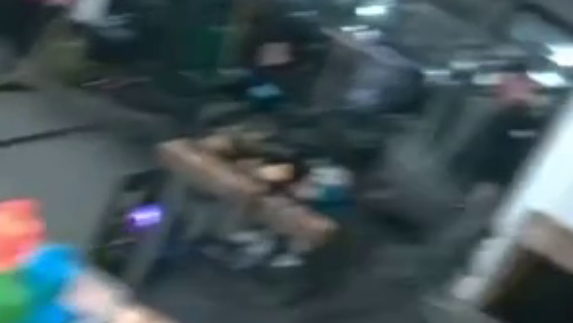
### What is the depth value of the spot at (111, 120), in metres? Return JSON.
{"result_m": 4.76}

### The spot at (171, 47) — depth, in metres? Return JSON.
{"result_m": 4.64}

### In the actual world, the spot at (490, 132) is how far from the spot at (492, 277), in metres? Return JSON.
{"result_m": 1.14}

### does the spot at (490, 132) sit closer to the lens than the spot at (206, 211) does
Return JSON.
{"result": false}

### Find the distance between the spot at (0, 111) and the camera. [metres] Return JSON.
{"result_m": 4.11}

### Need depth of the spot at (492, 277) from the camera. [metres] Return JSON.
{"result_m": 4.68}

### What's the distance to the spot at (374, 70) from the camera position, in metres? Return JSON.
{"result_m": 4.38}

